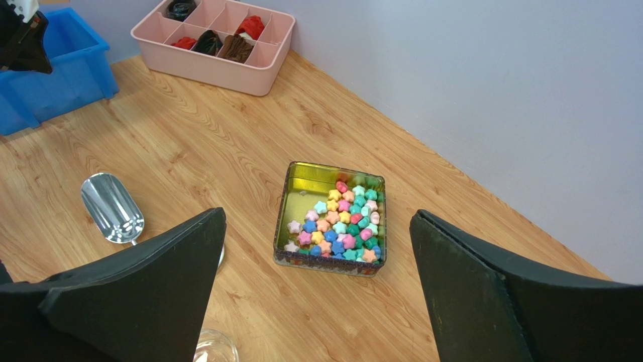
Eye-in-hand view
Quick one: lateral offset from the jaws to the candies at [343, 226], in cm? Probably 4.5 centimetres right.
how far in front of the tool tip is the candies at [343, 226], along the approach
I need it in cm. Around 20.7 centimetres to go.
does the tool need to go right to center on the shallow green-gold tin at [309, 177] No.
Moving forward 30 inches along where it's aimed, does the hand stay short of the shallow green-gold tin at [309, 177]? No.
